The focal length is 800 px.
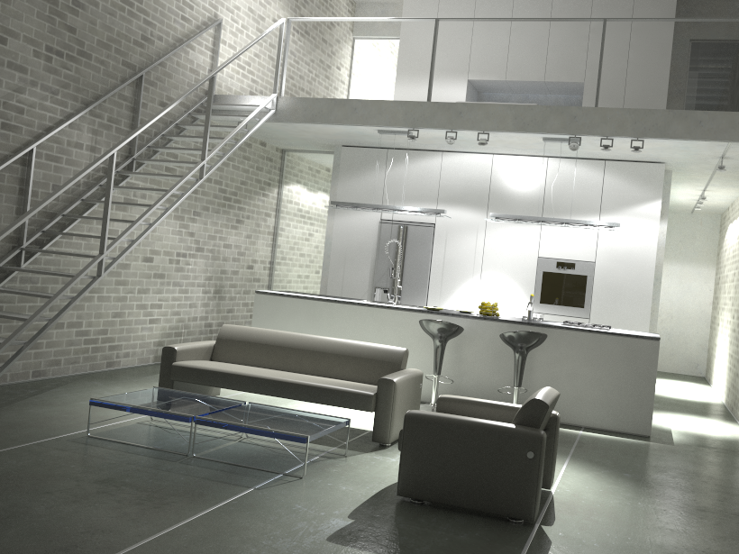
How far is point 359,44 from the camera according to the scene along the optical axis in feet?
46.1

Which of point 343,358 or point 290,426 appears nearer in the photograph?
point 290,426

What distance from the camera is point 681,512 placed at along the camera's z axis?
5150mm

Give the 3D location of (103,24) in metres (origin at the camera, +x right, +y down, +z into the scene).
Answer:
(-2.63, -2.49, 7.91)

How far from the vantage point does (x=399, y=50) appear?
12.9 metres

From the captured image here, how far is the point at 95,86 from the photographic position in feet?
26.0

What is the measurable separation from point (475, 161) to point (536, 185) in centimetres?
85

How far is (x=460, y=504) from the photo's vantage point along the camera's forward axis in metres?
4.65

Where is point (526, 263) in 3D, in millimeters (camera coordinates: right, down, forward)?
(1986, -171, 10038)

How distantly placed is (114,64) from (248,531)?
5708 millimetres

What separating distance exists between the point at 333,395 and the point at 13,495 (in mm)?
2574

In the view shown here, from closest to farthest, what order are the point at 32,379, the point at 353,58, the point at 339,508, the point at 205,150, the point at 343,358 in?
the point at 339,508, the point at 343,358, the point at 32,379, the point at 205,150, the point at 353,58

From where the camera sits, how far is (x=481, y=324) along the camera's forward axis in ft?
27.2

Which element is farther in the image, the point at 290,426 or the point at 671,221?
the point at 671,221

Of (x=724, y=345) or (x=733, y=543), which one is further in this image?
(x=724, y=345)

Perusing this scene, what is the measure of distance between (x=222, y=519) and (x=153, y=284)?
5434mm

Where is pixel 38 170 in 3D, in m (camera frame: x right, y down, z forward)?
(-3.00, -0.97, 7.31)

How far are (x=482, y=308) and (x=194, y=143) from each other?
4.01m

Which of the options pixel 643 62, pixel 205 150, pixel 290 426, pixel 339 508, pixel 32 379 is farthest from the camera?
pixel 643 62

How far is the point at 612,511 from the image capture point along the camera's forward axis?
5.01 metres

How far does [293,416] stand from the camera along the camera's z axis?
571cm

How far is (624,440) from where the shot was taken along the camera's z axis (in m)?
7.49

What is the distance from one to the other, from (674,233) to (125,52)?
1060cm
